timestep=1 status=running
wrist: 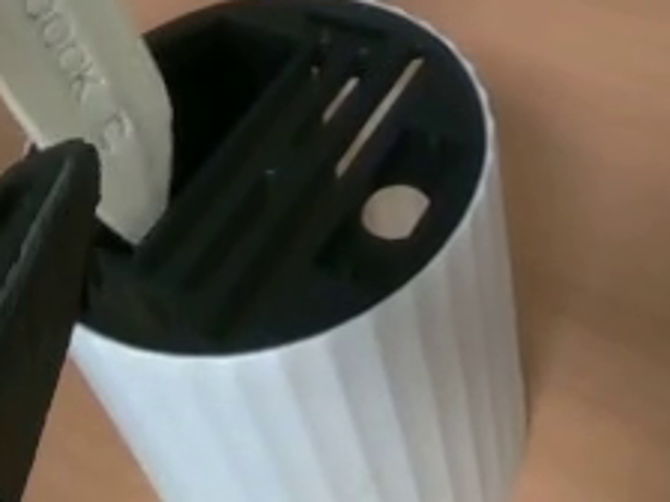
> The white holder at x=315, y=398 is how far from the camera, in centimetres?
about 27.1 cm
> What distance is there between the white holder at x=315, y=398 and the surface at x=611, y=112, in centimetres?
about 34.0 cm
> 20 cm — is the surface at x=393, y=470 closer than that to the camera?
no
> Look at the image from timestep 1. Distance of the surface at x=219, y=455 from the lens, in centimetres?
about 29.1 cm
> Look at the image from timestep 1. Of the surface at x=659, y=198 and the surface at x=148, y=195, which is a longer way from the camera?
the surface at x=659, y=198
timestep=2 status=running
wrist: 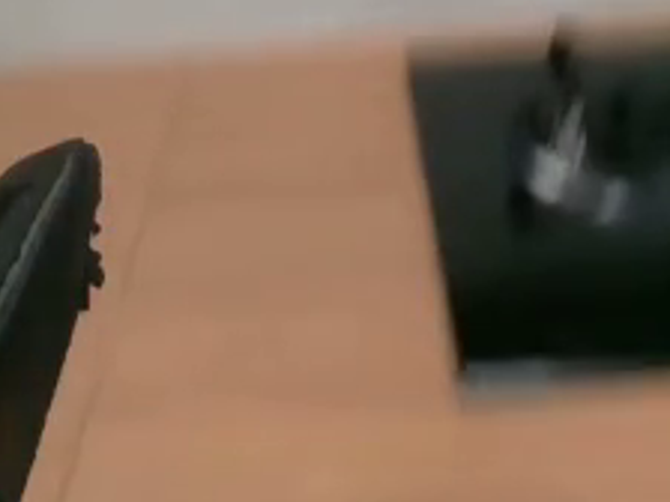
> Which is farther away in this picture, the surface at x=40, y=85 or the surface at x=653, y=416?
the surface at x=40, y=85
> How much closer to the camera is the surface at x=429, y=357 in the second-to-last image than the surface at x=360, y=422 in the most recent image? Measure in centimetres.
18.8 cm
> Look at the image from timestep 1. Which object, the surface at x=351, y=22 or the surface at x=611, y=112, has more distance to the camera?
the surface at x=611, y=112
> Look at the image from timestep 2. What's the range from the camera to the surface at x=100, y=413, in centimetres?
about 49.3 cm
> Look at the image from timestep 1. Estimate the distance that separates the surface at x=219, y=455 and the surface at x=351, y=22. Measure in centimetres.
about 14.3 cm
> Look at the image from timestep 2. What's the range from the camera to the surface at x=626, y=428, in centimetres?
about 45.8 cm
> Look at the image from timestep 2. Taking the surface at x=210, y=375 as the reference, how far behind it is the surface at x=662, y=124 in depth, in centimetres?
about 13.7 cm
